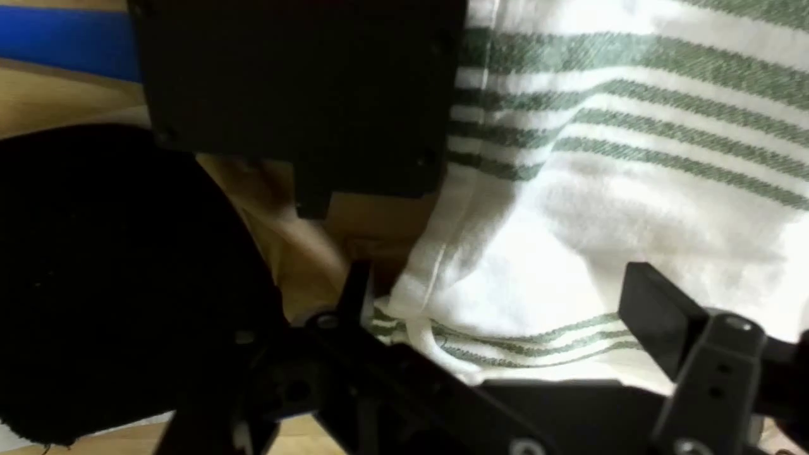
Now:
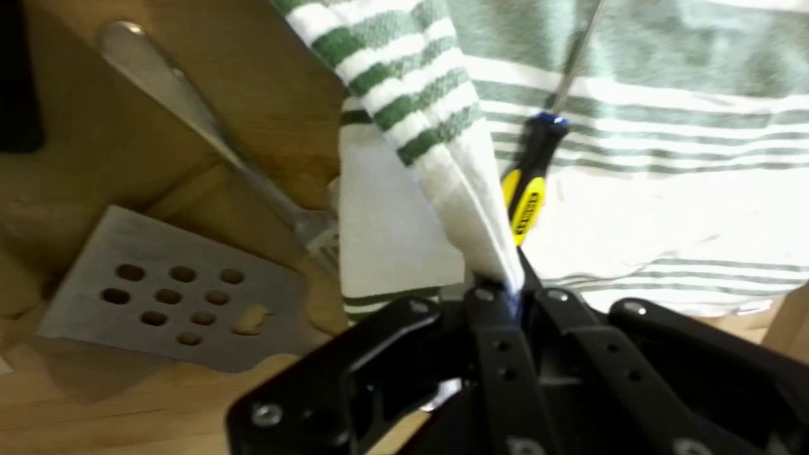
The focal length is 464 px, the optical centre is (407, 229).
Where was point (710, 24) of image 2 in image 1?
out of view
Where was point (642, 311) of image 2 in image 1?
on the gripper
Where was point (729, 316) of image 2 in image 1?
out of view
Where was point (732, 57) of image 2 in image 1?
out of view
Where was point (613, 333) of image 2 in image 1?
on the gripper
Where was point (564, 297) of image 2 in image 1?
on the gripper
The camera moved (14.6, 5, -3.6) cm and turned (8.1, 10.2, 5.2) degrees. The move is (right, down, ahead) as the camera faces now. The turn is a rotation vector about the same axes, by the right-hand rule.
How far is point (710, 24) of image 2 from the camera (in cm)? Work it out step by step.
In image 1: out of view, so can't triangulate
Estimated depth ≈ 29.7 cm
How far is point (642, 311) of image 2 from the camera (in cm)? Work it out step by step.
In image 1: it moves with the camera, so can't triangulate
Estimated depth ≈ 11.8 cm
